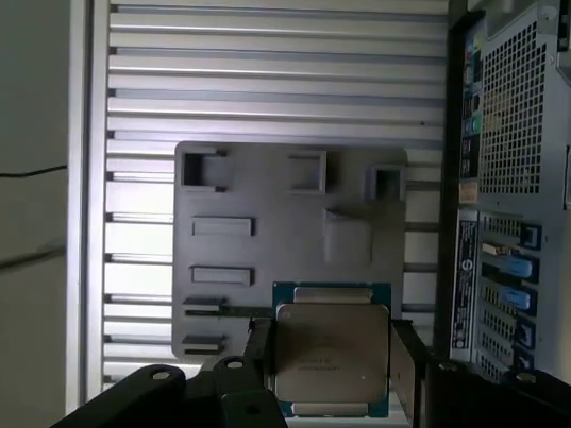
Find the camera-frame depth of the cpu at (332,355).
Approximately 15.8 centimetres.
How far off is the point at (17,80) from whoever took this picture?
Approximately 126.1 centimetres.
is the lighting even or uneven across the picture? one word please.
uneven
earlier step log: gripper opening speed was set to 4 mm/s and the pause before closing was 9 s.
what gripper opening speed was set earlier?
the gripper opening speed was set to 4 mm/s.
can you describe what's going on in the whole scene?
a black gripper at the bottom of the view has a square metal-topped chip between its fingers. behind it is a grey plate with raised shapes, sitting on a ribbed metal surface. on the right there's the back of a computer case with vents and ports.
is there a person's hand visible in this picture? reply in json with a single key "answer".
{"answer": "no"}
